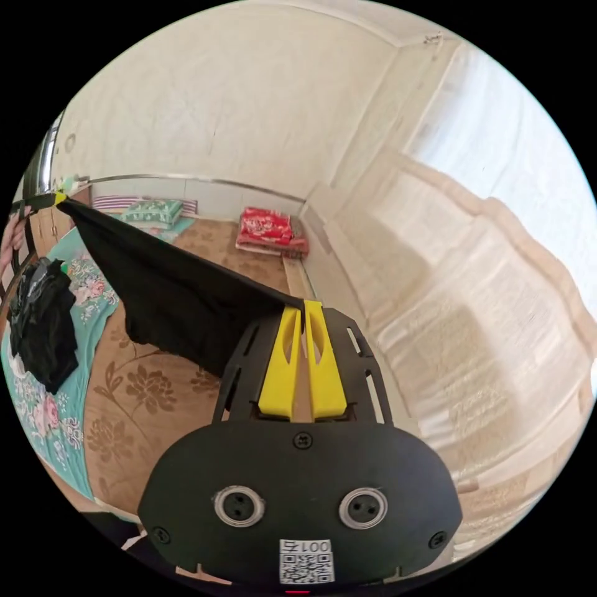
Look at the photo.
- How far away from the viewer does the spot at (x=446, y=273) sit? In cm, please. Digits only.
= 42.4
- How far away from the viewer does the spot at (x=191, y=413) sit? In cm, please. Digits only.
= 40.6
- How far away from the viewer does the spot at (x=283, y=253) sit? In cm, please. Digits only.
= 116.7
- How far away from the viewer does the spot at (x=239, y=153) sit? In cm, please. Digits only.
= 96.5
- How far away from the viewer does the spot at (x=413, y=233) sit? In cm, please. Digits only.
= 55.7
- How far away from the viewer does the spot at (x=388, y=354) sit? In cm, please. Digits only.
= 53.8
